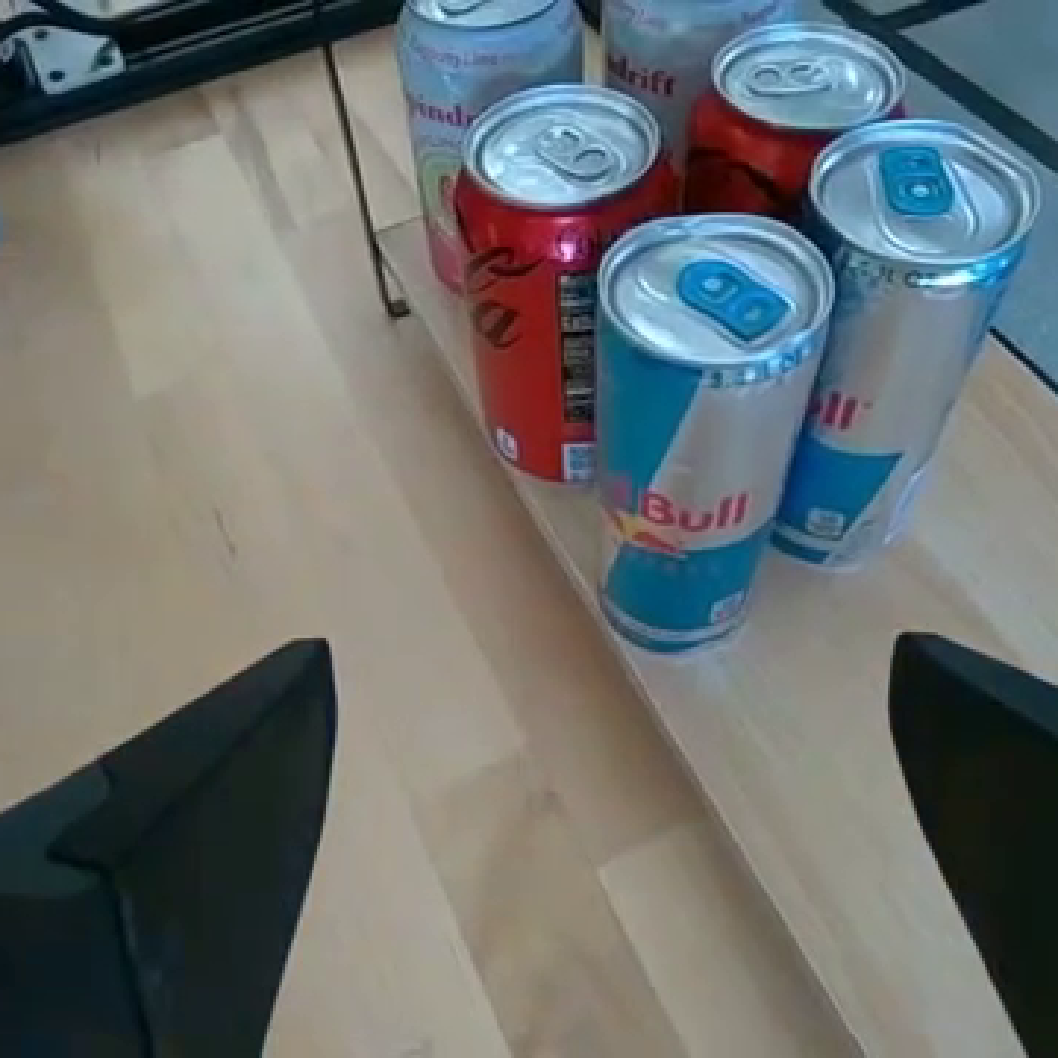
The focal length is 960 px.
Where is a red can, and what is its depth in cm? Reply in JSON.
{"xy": [559, 271], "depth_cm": 26.1}
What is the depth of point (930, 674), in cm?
9.8
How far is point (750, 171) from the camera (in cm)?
27.0
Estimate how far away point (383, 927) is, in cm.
31.2
